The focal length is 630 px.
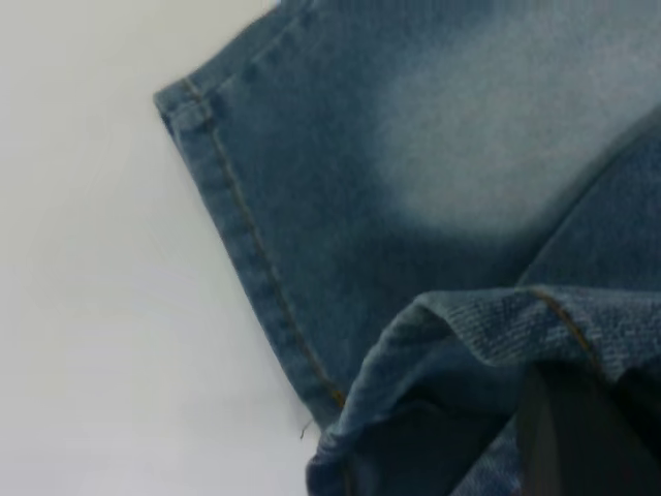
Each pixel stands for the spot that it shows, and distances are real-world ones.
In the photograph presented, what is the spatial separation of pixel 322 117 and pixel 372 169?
0.113 feet

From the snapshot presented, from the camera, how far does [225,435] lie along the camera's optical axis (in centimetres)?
29.7

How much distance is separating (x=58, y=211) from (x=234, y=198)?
91mm

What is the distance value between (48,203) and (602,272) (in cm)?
26.2

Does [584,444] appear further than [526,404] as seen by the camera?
No

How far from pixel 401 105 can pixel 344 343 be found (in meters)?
0.113

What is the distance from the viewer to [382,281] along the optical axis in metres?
0.289

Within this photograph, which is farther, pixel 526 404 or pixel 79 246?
pixel 79 246

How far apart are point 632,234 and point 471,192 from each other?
0.069 meters

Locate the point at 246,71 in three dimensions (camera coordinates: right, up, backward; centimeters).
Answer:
(-4.3, 8.8, -30.3)

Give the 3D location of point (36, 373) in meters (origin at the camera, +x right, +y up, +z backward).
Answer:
(-0.147, -0.058, -0.312)

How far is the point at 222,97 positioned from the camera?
0.304 m

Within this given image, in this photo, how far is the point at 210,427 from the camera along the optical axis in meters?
0.299

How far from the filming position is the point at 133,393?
1.000 ft

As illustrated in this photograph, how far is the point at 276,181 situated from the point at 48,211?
11.7 cm

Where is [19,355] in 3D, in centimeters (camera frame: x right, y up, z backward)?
(-15.6, -5.0, -31.4)

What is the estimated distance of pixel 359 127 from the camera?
294mm

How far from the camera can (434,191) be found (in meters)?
0.288

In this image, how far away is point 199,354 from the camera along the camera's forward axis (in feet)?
0.990

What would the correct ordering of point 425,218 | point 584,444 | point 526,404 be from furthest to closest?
1. point 425,218
2. point 526,404
3. point 584,444

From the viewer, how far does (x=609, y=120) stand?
281 millimetres

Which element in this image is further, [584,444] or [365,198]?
[365,198]

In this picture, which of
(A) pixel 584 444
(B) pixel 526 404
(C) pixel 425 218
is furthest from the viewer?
(C) pixel 425 218
